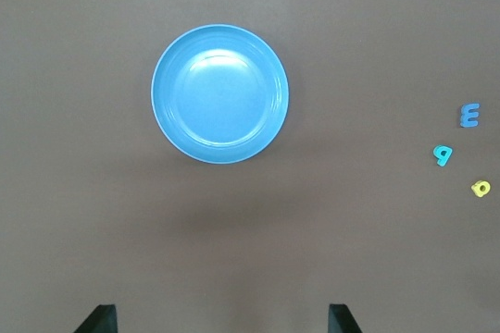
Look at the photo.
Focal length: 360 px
Query: Grasp planning: width of the blue plate?
Result: 19.7 cm
Query: I'd like the distance from the camera to the blue plate.
Result: 52.9 cm
